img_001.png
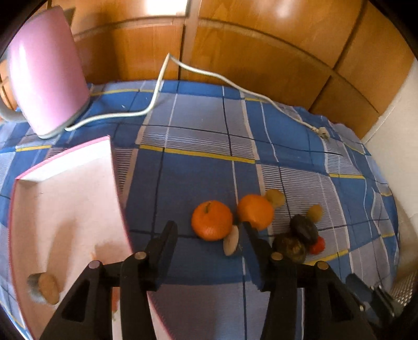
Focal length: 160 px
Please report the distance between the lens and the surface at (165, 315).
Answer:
10.8cm.
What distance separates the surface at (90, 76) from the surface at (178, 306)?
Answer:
50.2cm.
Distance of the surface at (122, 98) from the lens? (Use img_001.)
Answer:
24.9cm.
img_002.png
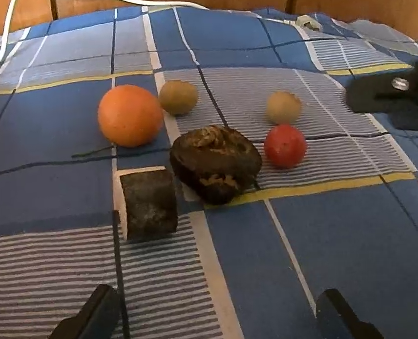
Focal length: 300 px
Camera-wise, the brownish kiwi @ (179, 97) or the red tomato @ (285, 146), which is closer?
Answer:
The red tomato.
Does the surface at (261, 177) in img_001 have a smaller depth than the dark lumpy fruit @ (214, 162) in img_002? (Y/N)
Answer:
N.
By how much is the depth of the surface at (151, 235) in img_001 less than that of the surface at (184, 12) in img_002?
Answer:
19.3cm.
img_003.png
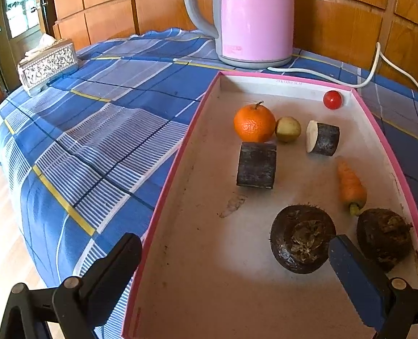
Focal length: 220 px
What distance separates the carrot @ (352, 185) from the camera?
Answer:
14.7cm.
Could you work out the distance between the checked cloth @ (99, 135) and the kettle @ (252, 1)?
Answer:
29.5cm.
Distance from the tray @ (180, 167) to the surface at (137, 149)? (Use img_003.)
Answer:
7.7cm.
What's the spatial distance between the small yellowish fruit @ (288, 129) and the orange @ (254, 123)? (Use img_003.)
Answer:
3.5cm.
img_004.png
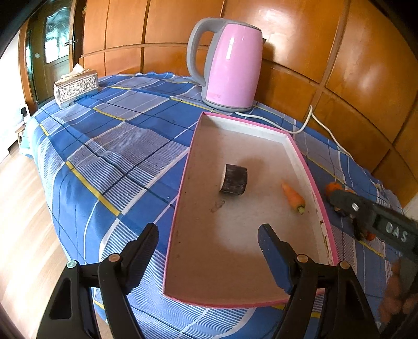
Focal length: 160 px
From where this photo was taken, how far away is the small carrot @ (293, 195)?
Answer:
19.5cm.
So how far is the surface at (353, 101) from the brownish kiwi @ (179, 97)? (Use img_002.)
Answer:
11.5cm.
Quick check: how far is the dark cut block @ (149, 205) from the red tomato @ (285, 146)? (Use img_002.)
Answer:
8.9cm.
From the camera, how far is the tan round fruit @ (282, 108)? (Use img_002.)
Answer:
20.4cm.
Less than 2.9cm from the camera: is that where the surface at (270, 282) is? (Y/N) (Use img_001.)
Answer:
N.
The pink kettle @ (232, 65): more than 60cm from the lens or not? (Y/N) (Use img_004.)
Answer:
N.
